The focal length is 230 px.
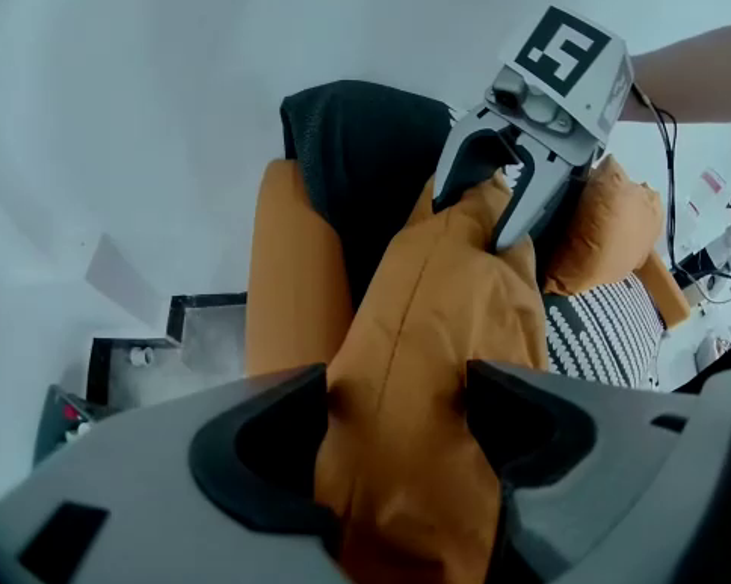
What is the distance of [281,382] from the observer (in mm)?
71

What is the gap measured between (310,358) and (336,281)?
0.274 ft

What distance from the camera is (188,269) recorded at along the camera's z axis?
0.500 metres

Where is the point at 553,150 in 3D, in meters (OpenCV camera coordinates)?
(0.132, -0.098, 0.109)

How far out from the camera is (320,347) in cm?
19.3

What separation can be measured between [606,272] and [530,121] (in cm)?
60.5

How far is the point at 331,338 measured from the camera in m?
0.202

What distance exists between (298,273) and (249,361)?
0.090 m

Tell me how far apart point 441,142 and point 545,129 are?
0.177 m

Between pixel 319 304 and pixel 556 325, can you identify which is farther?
pixel 556 325

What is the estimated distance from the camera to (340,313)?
0.729ft

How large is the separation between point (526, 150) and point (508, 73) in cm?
6.0

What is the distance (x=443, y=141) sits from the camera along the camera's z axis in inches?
10.08

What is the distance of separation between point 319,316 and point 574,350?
59.5cm

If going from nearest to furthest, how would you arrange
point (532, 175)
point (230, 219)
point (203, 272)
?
point (532, 175)
point (230, 219)
point (203, 272)

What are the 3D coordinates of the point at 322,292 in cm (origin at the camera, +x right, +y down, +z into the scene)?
(-4.1, 0.0, 21.9)

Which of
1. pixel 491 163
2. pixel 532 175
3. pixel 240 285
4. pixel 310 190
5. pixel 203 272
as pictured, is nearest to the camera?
pixel 532 175

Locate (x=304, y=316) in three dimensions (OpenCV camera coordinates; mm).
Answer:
(-53, 21, 200)

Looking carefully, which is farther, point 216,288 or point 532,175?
point 216,288

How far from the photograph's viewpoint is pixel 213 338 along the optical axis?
715 mm

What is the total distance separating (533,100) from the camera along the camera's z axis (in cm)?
9.7

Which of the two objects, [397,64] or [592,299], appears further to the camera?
[592,299]

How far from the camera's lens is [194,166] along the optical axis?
28.7 cm
